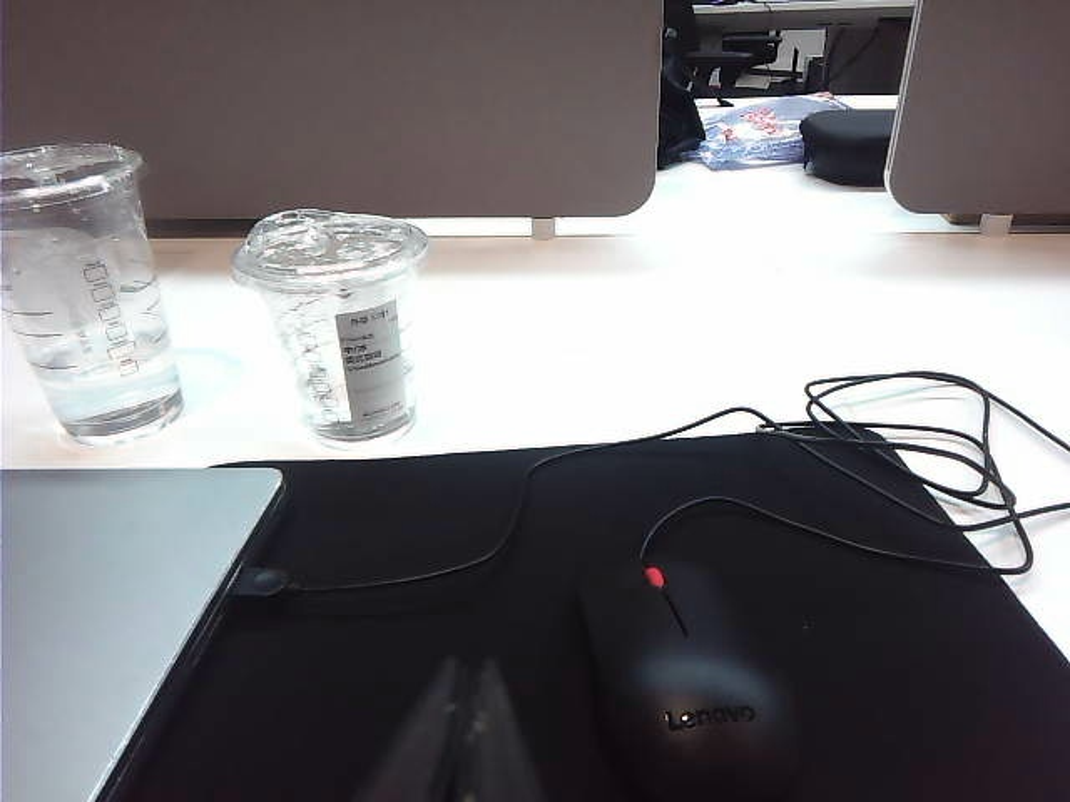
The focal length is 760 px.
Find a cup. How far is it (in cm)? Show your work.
Pixel: (84, 309)
Opposite edges: (57, 146), (107, 441)
Apparent size = √((107 - 57)² + (441 - 146)²) = 299 px
Actual size ≈ 15.7 cm
Depth = focal length × actual size / apparent size = 760 × 15.7 / 299 = 39.9 cm
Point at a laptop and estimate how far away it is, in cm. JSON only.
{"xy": [121, 558], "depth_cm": 30.5}
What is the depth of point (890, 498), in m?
0.353
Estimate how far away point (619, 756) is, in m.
0.233
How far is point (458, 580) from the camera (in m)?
0.314
